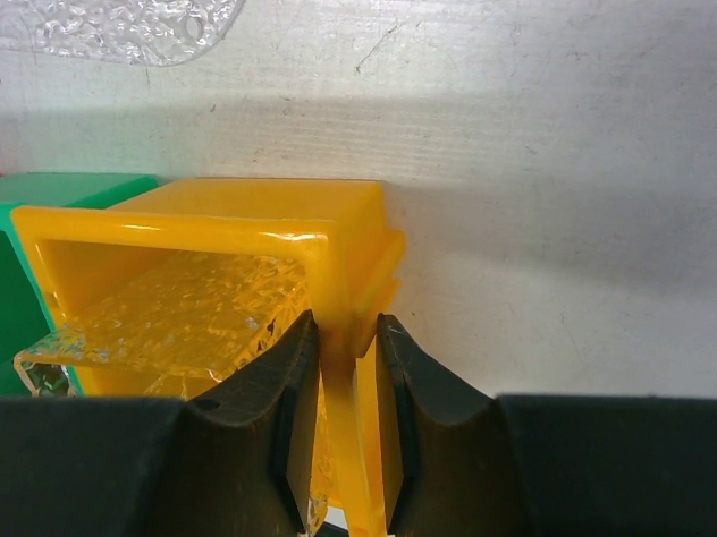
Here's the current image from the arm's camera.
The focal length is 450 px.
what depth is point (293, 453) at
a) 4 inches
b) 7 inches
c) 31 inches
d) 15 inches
a)
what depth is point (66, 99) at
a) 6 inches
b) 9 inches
b)
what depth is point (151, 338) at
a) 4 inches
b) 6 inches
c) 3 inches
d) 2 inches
b)
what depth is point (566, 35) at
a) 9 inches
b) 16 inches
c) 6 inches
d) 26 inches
c)
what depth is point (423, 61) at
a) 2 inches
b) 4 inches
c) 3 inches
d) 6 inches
d)
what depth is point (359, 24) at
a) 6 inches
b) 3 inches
a)
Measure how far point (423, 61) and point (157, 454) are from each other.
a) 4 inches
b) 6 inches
b)
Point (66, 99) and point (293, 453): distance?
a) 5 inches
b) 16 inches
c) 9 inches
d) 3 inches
c)
